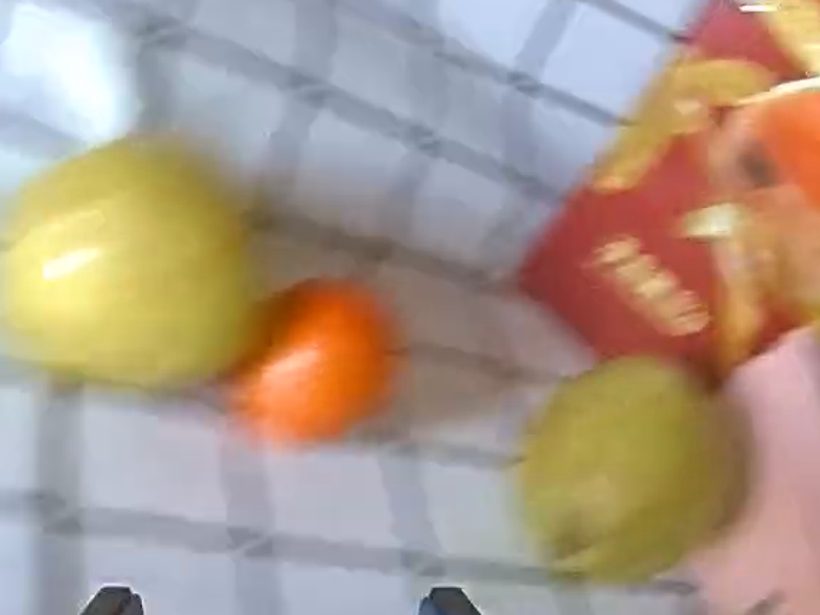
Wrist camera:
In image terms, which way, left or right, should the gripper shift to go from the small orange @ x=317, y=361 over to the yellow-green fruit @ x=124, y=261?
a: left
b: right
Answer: a: left
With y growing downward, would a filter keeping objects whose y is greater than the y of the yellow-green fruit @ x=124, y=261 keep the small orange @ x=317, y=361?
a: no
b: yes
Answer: b: yes
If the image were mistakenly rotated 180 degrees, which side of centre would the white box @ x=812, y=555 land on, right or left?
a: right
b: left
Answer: b: left
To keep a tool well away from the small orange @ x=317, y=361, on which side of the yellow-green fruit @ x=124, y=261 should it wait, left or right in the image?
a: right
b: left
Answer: b: left
